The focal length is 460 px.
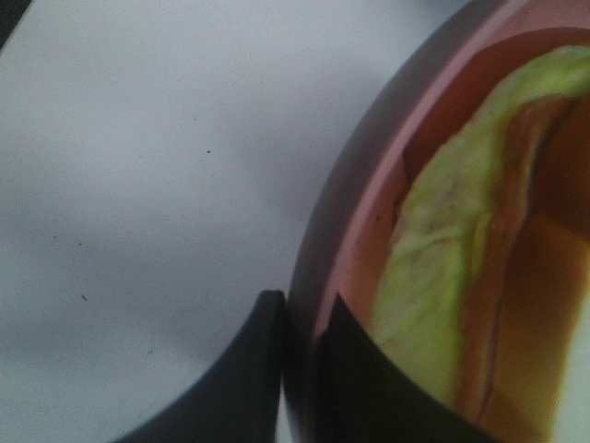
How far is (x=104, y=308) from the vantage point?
0.25 m

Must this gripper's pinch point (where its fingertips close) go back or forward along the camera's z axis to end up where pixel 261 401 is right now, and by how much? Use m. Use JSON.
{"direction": "back", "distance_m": 0.050}

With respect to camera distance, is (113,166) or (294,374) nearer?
(294,374)

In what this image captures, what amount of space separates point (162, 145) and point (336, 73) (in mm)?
107

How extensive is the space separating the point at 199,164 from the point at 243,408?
0.632 ft

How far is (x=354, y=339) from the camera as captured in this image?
0.296 feet

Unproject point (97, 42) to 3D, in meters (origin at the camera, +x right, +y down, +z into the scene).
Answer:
(-0.088, -0.072, 0.208)

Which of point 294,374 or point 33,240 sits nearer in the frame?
point 294,374

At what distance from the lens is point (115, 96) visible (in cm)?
21.9

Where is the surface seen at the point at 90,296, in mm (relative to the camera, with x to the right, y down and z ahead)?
(-108, 49, 246)

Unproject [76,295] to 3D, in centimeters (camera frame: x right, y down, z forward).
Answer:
(-11.4, 4.8, 24.2)

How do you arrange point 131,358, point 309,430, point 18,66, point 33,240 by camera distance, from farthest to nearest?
point 131,358, point 33,240, point 18,66, point 309,430

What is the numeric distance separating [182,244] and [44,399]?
0.365ft

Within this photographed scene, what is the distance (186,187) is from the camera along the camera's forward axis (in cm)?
24.9

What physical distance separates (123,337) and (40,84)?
141mm

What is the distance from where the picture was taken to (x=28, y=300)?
23.2 centimetres

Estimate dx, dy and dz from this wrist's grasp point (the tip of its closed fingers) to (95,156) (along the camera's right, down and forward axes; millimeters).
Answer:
(-96, -54, 103)

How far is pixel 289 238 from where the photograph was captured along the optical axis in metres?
0.29

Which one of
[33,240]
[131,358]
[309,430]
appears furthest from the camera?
[131,358]

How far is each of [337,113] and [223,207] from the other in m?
0.09

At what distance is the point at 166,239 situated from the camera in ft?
0.83

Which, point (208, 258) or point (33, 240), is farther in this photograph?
point (208, 258)

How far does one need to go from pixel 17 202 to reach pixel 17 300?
5.1cm

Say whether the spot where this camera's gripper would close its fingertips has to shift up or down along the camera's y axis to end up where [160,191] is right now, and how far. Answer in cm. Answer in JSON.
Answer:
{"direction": "up", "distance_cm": 3.8}

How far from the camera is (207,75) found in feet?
0.77

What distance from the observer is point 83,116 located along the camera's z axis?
216mm

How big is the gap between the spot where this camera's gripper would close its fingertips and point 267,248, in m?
0.17
